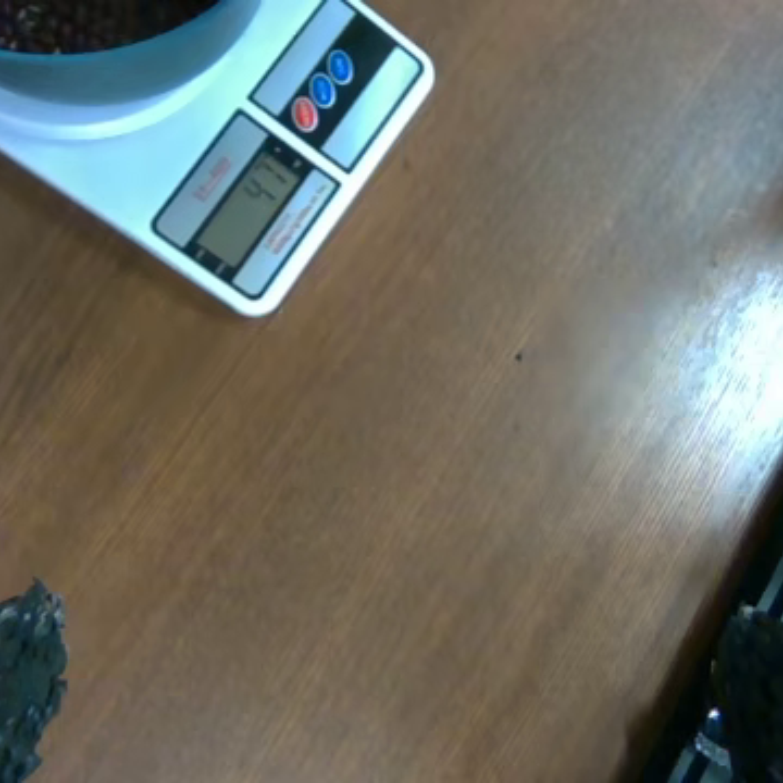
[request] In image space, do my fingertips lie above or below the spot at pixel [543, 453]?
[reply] In the photo, the fingertips are below the spot at pixel [543, 453].
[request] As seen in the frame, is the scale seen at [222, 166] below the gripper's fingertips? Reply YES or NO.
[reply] NO.
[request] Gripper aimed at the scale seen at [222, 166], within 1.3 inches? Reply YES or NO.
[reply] NO
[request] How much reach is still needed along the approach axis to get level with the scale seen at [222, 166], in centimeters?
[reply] About 25.1 centimeters along the axis.
